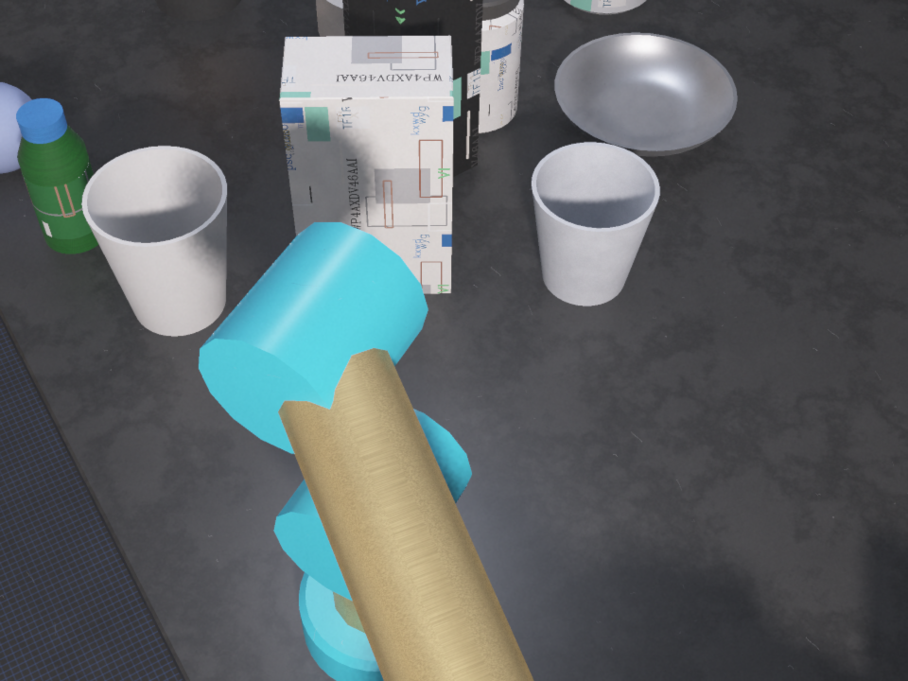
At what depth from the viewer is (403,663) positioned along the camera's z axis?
1.541 feet

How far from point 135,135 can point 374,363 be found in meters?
0.536

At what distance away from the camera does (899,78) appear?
1036mm

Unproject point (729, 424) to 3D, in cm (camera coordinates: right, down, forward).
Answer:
(17.7, 5.4, 81.5)

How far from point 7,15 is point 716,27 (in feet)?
1.970

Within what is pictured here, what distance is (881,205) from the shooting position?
3.092 feet

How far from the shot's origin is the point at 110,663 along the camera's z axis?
4.796 feet

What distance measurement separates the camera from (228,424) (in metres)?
0.810

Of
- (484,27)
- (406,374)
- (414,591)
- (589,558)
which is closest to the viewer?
(414,591)

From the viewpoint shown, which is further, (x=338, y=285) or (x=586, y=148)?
(x=586, y=148)

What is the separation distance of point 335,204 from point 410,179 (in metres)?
0.053

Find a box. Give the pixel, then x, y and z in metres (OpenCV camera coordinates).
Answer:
(374, 142), at (-0.049, -0.120, 0.773)

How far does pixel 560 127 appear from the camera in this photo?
0.994 m

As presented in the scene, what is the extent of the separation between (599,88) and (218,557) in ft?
1.619

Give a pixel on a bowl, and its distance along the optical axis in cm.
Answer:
[645, 93], 101.5 cm

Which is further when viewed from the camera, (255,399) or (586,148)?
(586,148)

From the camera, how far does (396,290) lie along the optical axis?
0.537m

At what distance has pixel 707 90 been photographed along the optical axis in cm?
100.1

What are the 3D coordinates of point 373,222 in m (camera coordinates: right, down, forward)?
(-0.053, -0.077, 0.826)
